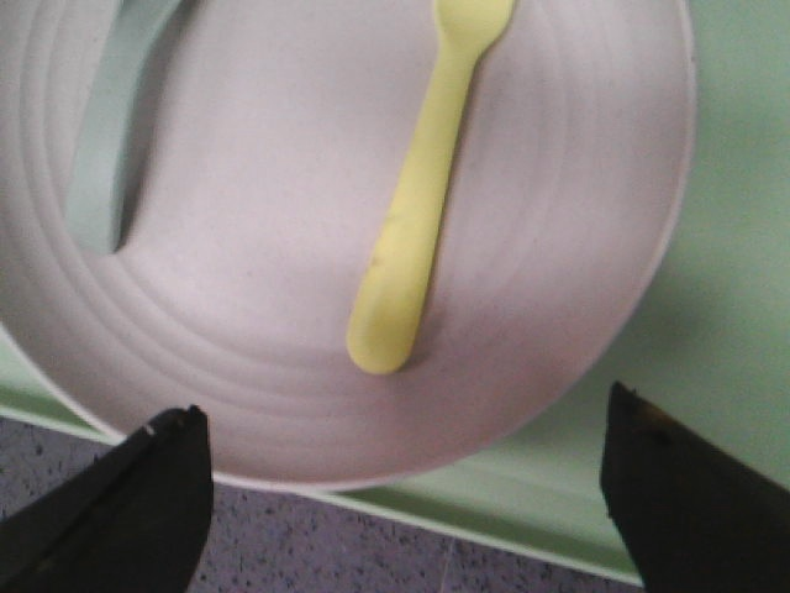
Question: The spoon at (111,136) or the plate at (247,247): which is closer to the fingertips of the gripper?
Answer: the plate

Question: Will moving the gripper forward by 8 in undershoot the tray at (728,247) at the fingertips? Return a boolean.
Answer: false

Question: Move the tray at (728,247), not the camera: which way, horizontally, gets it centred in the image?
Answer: left

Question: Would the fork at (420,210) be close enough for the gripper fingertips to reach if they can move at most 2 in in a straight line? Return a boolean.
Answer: false

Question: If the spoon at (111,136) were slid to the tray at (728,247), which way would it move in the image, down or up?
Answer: down

